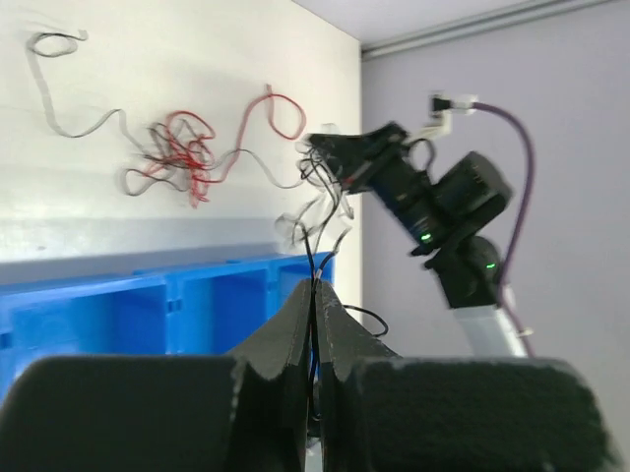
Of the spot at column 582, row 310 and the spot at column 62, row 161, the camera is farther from the spot at column 582, row 310.
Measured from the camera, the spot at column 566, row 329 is 75.7 cm away.
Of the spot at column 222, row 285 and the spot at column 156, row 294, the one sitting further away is the spot at column 222, row 285.
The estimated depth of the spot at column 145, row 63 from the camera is 47.5 cm.
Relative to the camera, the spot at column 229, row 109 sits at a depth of 58.8 cm.
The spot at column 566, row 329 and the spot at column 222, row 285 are 66.9 cm apart.
